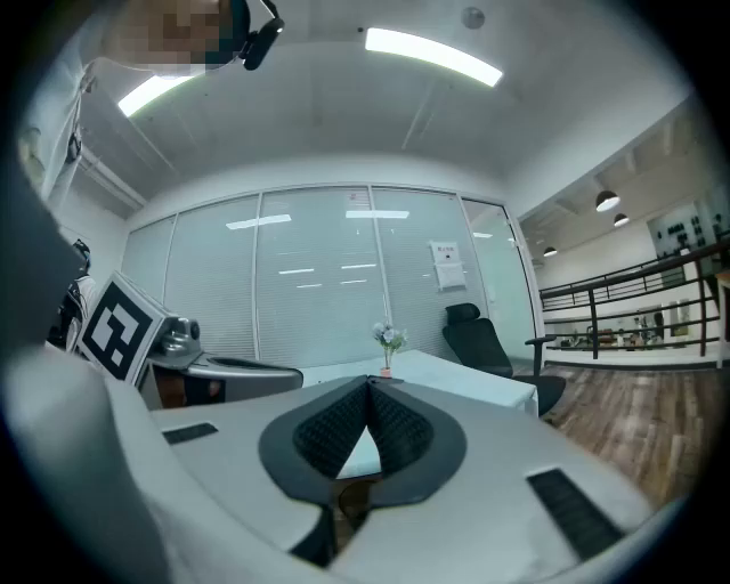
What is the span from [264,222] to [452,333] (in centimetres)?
194.4

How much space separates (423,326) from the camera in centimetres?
145.7

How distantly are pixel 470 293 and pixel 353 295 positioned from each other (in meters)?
1.204

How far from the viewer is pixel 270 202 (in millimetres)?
1459

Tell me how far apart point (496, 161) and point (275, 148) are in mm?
3443

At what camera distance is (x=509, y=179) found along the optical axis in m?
1.957

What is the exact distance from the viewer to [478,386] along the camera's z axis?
1.788ft

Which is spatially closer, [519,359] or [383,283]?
[383,283]

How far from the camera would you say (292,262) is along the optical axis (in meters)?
1.382

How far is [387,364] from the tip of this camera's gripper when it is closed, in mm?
607

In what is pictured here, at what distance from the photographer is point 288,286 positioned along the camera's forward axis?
1.340 m

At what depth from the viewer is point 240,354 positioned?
1.168m

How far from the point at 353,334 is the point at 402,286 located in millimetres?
593

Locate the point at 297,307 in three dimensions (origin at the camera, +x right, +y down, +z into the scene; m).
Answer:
(-0.556, 0.156, 1.322)

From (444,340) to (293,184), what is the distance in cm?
216.1

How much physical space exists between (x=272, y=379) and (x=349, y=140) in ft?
8.337

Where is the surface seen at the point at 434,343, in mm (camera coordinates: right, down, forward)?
(611, 503, 1440)

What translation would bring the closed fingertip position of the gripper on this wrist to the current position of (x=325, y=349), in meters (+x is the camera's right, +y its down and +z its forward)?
(-0.313, 0.436, 1.189)

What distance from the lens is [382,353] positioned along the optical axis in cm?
135.6

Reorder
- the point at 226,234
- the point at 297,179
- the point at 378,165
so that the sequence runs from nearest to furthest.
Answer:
the point at 226,234
the point at 297,179
the point at 378,165

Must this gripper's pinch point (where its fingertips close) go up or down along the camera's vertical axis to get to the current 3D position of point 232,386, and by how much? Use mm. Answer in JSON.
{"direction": "down", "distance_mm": 27}

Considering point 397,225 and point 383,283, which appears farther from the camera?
point 397,225

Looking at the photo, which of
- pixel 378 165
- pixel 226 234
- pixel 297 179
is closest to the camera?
pixel 226 234

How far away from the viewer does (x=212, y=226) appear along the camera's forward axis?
131.9 cm

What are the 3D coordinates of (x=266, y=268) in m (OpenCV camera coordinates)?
(-0.851, -0.166, 1.338)

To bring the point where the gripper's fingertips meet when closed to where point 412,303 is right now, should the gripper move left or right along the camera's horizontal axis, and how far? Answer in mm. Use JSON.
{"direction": "right", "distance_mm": 417}
